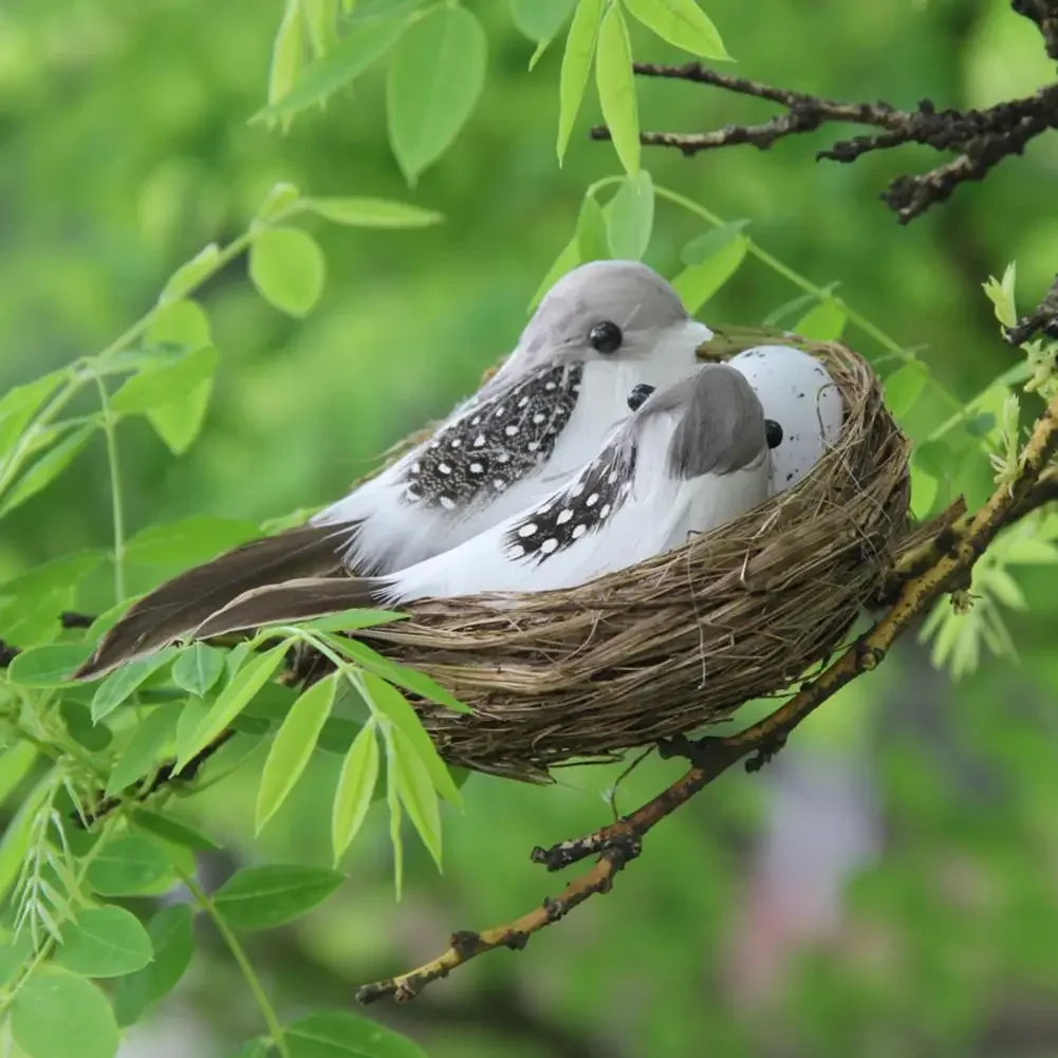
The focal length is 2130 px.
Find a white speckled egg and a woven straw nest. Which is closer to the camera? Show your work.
White speckled egg: pixel (794, 406), depth ≈ 45.2 cm
Woven straw nest: pixel (671, 613), depth ≈ 40.5 cm
Compare the depths: 40.5 < 45.2
Closer: woven straw nest
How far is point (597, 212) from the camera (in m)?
0.46
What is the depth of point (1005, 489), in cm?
38.0
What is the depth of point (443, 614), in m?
0.41
